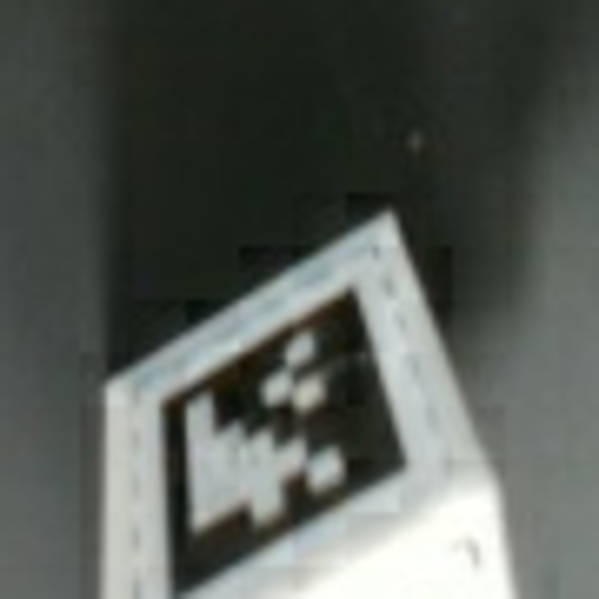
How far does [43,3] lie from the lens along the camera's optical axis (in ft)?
0.314

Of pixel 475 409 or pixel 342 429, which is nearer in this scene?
pixel 342 429

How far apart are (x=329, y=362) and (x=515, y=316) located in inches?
0.98

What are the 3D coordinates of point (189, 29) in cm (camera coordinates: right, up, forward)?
(-1.0, 1.4, 9.9)

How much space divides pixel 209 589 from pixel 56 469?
0.096 ft

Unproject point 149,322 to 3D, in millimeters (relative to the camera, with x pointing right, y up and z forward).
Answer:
(-15, -1, 105)

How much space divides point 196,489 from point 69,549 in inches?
0.92

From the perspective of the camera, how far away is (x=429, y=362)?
0.299 ft

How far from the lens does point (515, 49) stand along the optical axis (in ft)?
0.345

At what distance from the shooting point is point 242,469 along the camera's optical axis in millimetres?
92

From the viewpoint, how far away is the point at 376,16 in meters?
0.102

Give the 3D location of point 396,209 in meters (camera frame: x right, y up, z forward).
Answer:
(0.009, 0.005, 0.107)

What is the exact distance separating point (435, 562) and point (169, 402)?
0.099 ft

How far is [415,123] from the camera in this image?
10.5cm

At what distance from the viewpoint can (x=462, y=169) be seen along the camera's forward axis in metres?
0.107

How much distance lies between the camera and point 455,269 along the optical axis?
10.9cm

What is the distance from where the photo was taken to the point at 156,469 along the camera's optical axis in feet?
0.313
